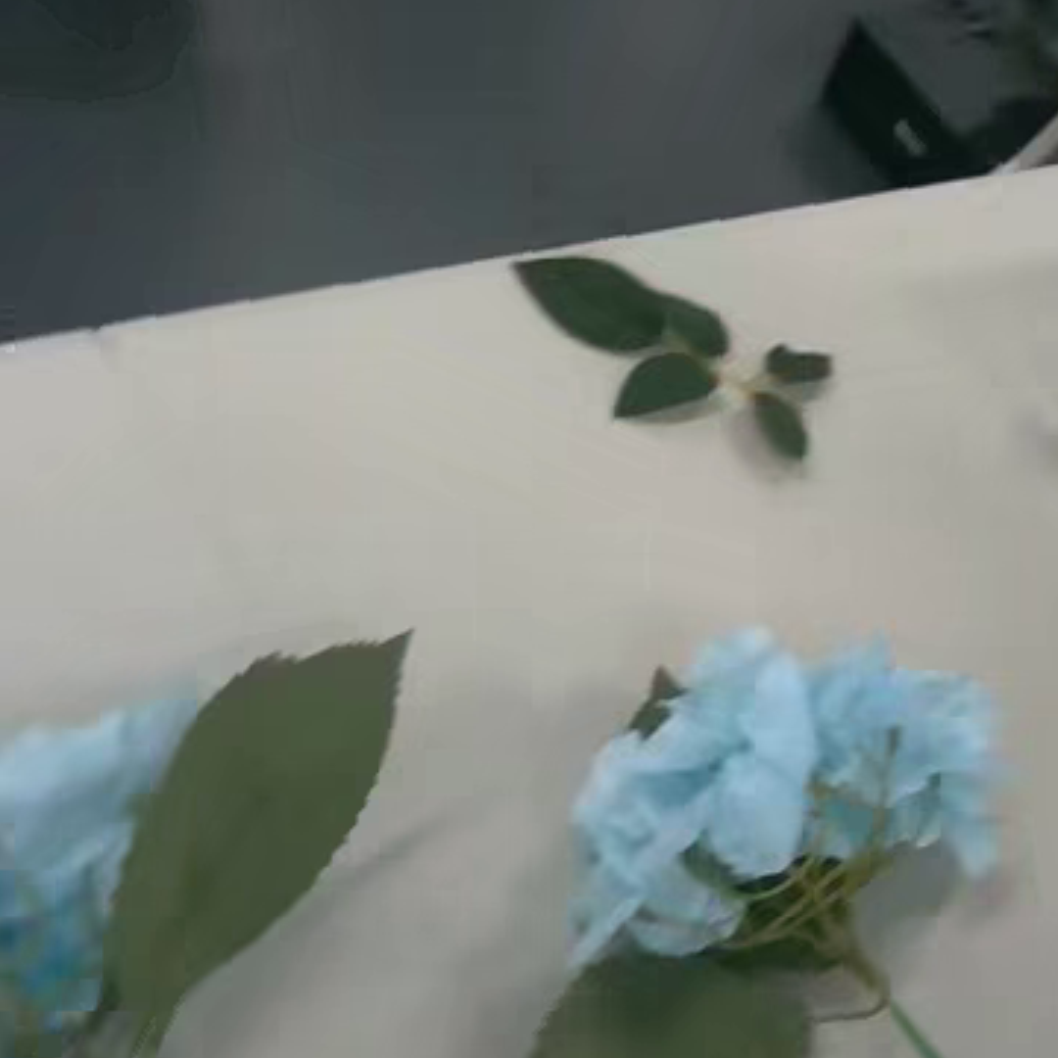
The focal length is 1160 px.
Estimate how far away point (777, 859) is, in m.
0.32
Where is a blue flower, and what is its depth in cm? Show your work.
Position in the image: (48, 839)
Edges: (82, 727), (82, 1018)
Apparent span = 1018 - 727 = 291 px
Physical span ≈ 6.6 cm
Distance from the camera = focal length × physical span / apparent span = 1160 × 6.6 / 291 = 26.3 cm
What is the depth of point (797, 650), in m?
0.46
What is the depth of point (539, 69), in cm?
210.7
